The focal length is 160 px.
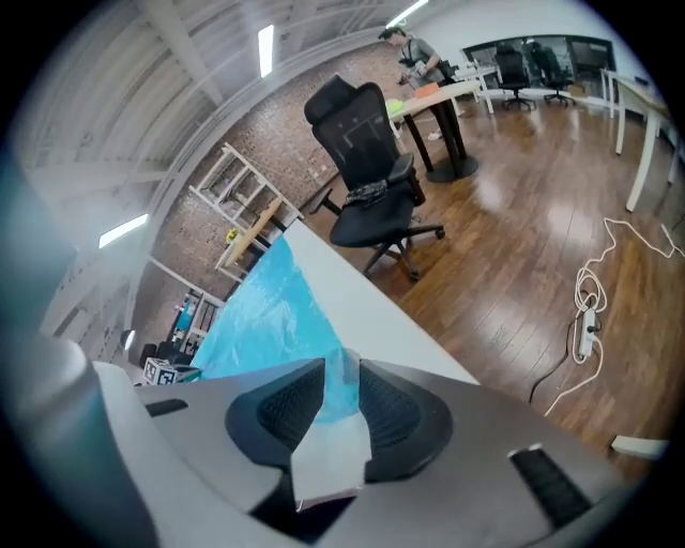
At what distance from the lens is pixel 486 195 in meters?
0.921

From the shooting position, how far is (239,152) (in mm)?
2416

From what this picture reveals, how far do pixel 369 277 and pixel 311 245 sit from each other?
92.6 cm

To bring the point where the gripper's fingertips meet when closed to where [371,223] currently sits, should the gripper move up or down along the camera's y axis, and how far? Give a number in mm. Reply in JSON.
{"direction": "up", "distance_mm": 343}

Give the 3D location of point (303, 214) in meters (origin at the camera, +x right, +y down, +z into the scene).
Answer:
(-0.886, -1.359, 3.297)

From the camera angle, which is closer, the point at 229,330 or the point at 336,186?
the point at 229,330

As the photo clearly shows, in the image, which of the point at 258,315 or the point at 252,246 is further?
the point at 252,246

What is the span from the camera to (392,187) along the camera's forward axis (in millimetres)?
895

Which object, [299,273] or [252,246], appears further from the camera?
[252,246]

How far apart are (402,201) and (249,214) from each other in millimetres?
3510

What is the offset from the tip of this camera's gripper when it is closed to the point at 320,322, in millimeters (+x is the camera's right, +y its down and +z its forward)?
(-25, 6, 101)

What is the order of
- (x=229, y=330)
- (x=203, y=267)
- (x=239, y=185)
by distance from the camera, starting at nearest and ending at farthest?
(x=229, y=330)
(x=239, y=185)
(x=203, y=267)

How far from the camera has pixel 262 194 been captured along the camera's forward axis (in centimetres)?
306.1

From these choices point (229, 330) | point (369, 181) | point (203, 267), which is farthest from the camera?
point (203, 267)

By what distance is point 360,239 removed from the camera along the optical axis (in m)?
0.834

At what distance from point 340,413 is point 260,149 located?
4046 millimetres

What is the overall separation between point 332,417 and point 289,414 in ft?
0.277

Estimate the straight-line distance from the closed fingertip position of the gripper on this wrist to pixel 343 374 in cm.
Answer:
6.0

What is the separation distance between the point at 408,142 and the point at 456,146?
1.539m

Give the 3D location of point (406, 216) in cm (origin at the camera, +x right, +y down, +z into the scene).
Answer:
(28.9, -28.6, 70.6)

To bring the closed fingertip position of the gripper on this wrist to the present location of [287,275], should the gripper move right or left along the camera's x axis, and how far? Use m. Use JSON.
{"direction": "left", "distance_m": 0.119}

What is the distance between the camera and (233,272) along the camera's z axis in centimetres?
350.8

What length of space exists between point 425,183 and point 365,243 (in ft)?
4.028

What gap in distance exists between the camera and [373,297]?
7.10 inches

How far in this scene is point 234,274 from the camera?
11.565 ft

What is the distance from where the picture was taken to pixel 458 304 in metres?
0.744

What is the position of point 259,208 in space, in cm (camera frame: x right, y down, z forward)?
(-187.6, -153.5, 317.0)
